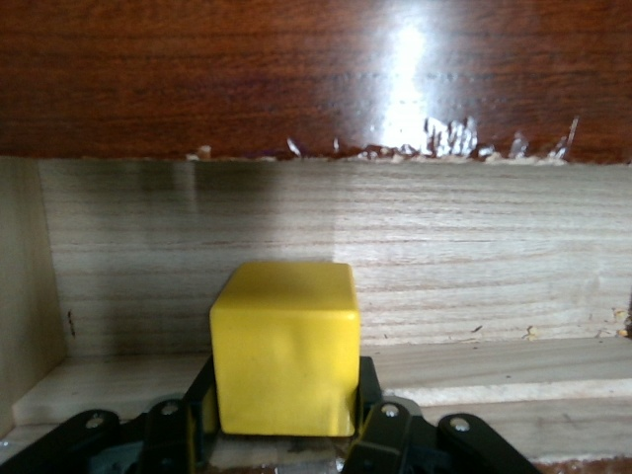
is the yellow block thinner than 6.4 cm across Answer: yes
How far away from the viewer does the yellow block sit in cm? Leave out the unit. Answer: 12.7
